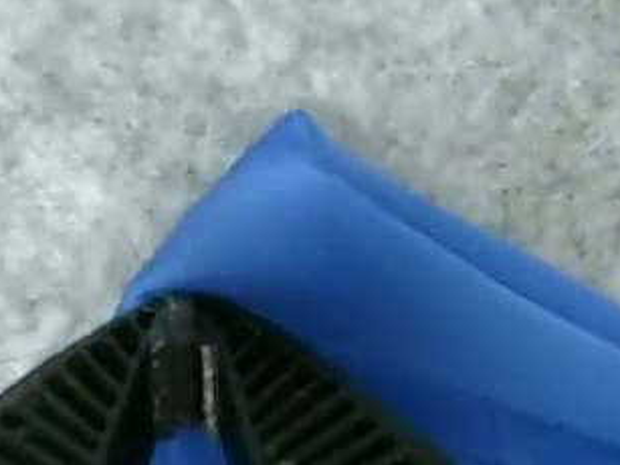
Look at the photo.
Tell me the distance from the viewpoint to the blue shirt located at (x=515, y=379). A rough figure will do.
It's 6 inches away.
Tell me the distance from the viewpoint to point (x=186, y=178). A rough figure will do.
It's 5 inches away.
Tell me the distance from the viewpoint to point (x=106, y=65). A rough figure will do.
It's 5 inches away.
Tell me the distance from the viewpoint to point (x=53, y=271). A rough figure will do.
It's 5 inches away.
